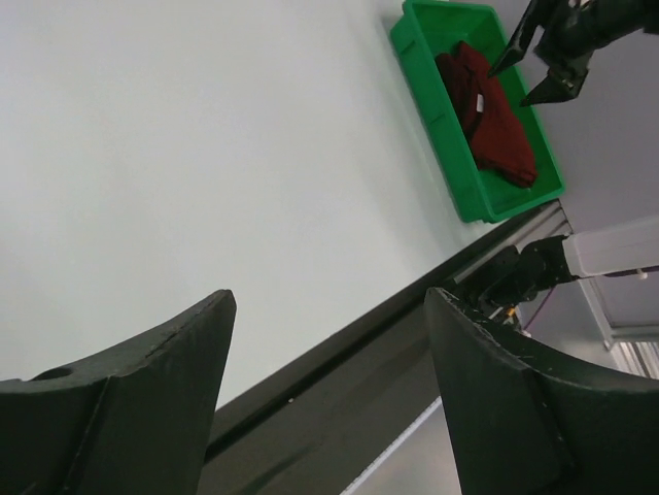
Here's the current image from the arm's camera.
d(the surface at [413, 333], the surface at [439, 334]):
43.4 cm
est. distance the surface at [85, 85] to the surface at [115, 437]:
43.9 cm
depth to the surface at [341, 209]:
53.5 cm
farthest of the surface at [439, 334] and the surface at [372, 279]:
the surface at [372, 279]
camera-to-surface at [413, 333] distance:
55.0 cm
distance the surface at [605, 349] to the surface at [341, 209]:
65.5 cm
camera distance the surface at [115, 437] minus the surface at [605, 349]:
-73.3 cm
